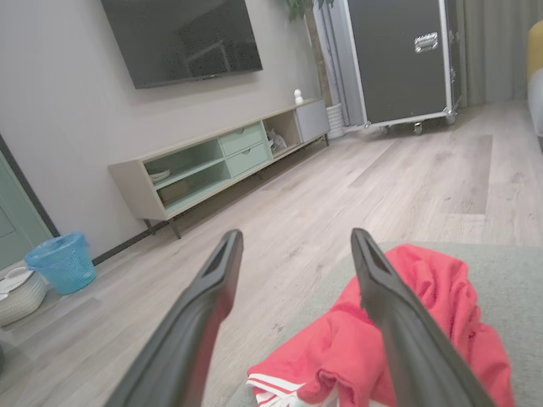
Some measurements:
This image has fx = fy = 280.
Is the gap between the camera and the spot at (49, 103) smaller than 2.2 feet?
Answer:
No.
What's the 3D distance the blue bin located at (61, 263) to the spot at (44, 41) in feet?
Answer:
3.8
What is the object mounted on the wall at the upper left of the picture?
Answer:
It is a flat-screen television.
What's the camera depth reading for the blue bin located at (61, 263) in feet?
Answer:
4.5
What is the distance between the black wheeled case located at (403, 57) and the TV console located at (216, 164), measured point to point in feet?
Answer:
5.5
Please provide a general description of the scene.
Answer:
The photograph shows an indoor room with a light wood-look floor, where a crumpled red garment with white stripes lies on a grey surface near two dark gripper fingers. In the background, a long low cabinet with pale green drawers stands beneath a wall-mounted television. A blue bin is visible on the left, and a large black case on wheels stands near grey curtains.
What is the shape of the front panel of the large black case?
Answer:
The front panel of the black case is rectangular.
